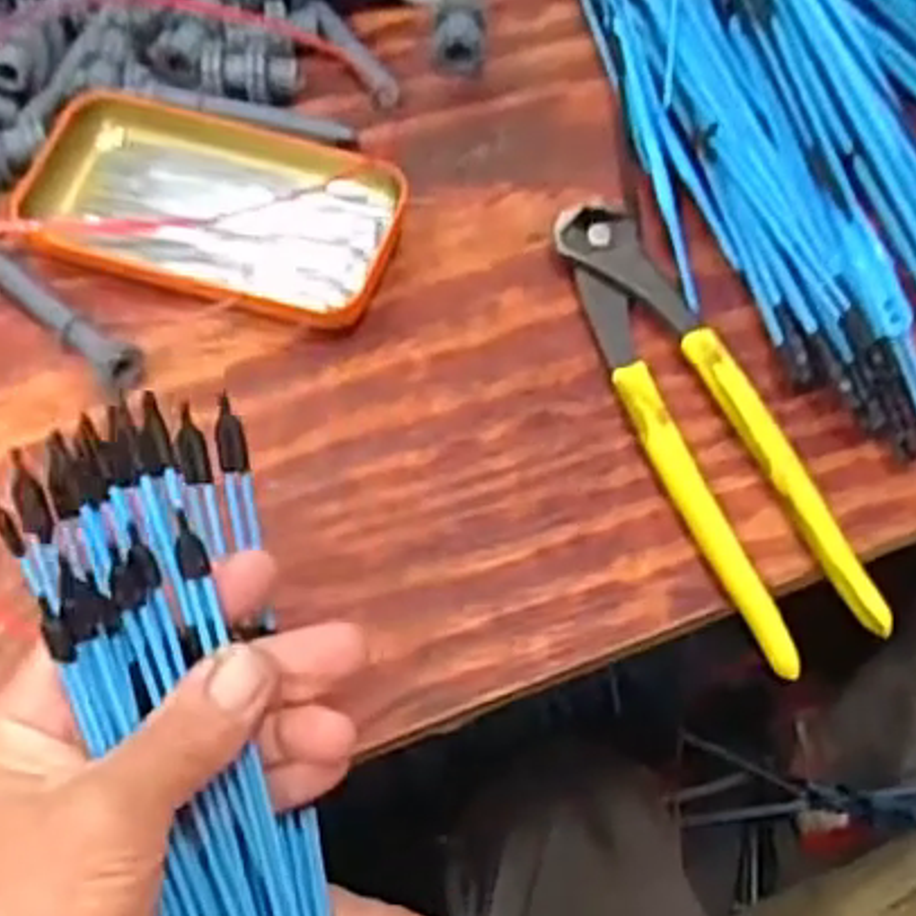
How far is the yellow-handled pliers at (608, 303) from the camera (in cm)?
46.9
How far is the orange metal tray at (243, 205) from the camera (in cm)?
50.3
